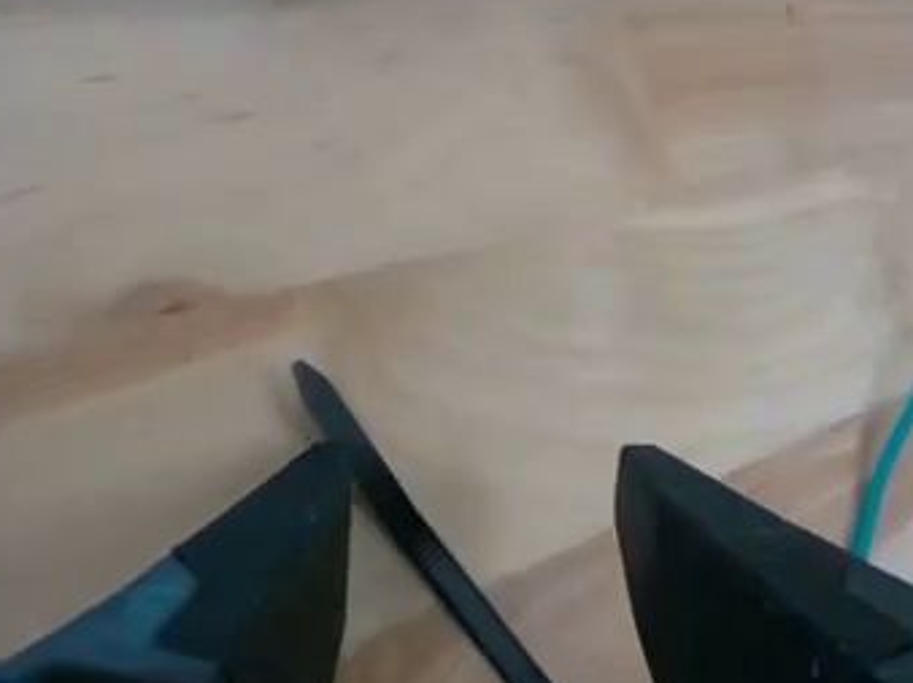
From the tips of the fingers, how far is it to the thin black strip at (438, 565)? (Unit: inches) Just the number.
0.6
